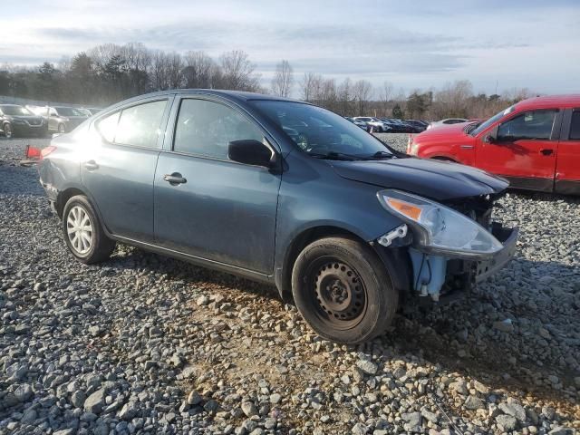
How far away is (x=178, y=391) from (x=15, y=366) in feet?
3.50

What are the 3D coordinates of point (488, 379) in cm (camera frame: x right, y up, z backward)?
(124, -102, -319)

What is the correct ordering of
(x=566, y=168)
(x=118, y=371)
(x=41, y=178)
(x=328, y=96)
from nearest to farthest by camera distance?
(x=118, y=371)
(x=41, y=178)
(x=566, y=168)
(x=328, y=96)

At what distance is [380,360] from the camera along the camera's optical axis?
334 centimetres

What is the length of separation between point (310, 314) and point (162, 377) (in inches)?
41.7

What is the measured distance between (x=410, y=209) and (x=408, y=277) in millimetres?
428

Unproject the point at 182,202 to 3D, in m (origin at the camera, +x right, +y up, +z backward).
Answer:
(-0.87, 0.12, -4.09)

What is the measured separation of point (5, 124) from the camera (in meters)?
24.1

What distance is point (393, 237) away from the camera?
10.2 feet

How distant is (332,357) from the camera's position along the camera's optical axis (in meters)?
3.36

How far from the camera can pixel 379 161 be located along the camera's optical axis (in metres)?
3.89

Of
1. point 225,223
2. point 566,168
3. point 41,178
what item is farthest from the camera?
point 566,168

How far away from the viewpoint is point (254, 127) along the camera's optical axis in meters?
3.90

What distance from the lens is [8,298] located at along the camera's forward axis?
4203 mm

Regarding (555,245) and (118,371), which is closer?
(118,371)

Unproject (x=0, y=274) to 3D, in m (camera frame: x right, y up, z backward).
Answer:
(-2.74, -0.54, -4.80)

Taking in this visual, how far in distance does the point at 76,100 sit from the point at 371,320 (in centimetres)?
7439

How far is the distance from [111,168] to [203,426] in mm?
2756

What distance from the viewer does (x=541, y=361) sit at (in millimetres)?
3469

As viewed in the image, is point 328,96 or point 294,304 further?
point 328,96

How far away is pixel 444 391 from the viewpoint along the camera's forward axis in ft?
9.98

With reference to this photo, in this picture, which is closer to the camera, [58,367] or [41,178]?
[58,367]

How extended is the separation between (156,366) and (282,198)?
139cm
